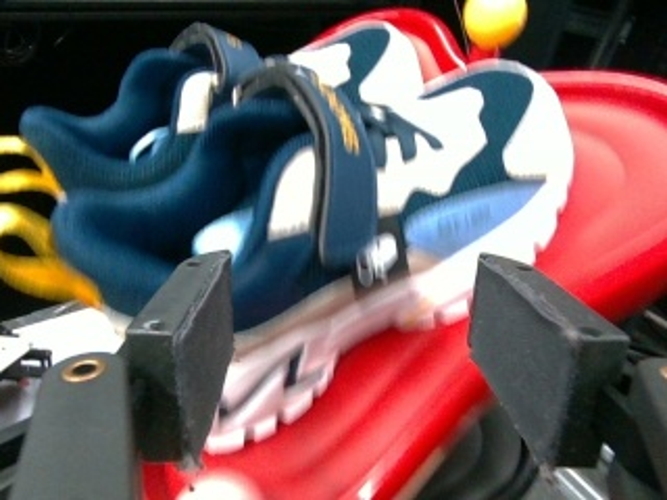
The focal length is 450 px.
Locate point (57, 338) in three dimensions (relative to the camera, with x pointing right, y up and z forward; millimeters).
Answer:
(-388, -124, 611)

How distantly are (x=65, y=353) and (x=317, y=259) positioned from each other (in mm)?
588

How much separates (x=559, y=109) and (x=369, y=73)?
96 mm

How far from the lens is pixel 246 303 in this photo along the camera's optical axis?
0.145 meters

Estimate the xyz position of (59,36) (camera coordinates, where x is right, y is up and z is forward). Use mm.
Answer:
(-604, 472, 958)

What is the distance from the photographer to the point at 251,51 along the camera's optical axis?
21.0 cm

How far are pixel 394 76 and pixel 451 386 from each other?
16.2 centimetres

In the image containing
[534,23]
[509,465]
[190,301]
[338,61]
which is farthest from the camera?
[534,23]

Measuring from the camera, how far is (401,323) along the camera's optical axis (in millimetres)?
190

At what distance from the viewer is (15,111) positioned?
0.984m

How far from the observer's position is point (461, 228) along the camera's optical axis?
0.588 ft

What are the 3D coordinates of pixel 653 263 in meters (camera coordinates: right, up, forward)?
(0.119, -0.005, 0.175)

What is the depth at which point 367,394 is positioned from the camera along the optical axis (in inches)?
7.28

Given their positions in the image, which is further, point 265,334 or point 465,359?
point 465,359

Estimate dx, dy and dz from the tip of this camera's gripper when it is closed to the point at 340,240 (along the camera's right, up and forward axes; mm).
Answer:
(0, 10, 34)

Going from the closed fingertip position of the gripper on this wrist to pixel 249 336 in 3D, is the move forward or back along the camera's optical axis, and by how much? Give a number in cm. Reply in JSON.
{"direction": "forward", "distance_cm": 4.2}

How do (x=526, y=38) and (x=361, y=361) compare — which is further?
(x=526, y=38)

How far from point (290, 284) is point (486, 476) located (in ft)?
0.844

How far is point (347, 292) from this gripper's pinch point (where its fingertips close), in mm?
51

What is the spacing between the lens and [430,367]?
183 mm

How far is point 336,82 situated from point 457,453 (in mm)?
272

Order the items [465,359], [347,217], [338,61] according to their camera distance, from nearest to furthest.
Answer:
[347,217] < [465,359] < [338,61]

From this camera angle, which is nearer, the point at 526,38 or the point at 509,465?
the point at 509,465

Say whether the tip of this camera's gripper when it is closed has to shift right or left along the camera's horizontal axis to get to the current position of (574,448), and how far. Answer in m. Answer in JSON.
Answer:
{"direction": "right", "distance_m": 0.037}

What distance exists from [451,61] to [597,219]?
0.485ft

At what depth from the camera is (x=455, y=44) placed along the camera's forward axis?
0.304 meters

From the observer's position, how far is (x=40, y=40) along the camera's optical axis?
3.086ft
